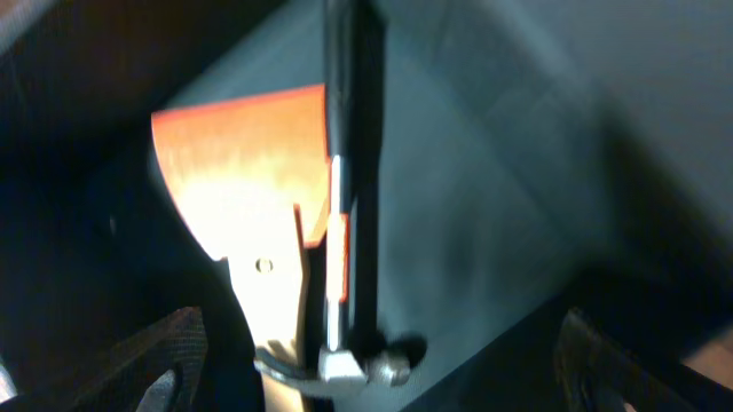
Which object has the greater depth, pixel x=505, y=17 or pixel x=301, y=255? pixel x=301, y=255
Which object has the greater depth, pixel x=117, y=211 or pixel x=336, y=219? pixel x=117, y=211
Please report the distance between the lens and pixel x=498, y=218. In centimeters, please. 17.6 cm
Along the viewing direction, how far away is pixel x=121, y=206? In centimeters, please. 19.5 cm
